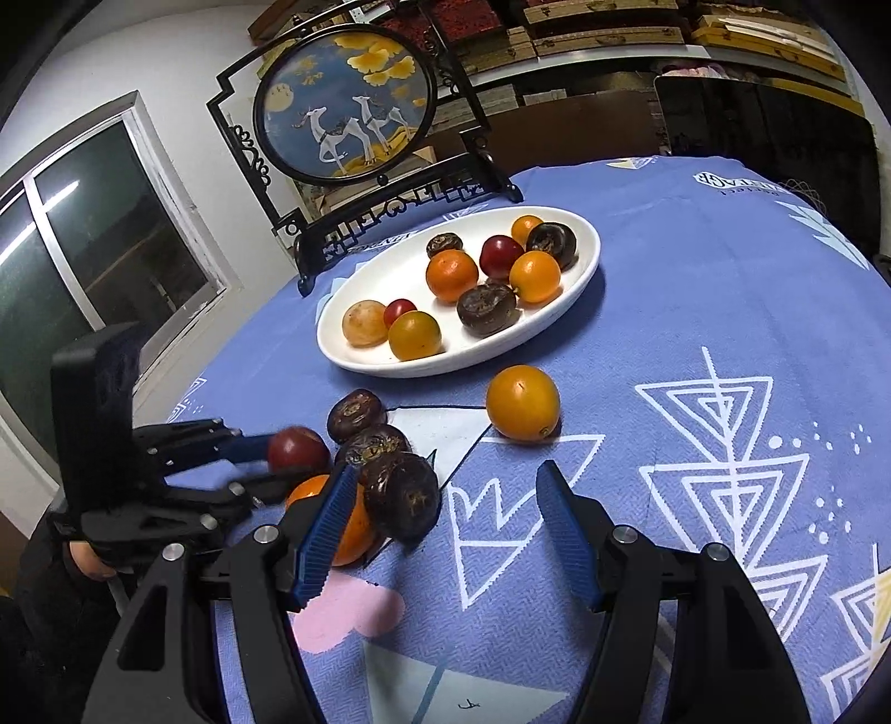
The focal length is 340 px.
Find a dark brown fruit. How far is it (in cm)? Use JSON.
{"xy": [360, 411], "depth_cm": 21.3}
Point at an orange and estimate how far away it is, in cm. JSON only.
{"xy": [521, 395], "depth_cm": 15.8}
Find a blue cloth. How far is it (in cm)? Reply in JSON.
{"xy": [719, 360], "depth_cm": 15.3}
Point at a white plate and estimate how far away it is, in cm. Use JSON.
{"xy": [394, 275], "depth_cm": 36.9}
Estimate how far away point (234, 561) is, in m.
0.063
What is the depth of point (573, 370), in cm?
19.5
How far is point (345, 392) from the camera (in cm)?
26.5
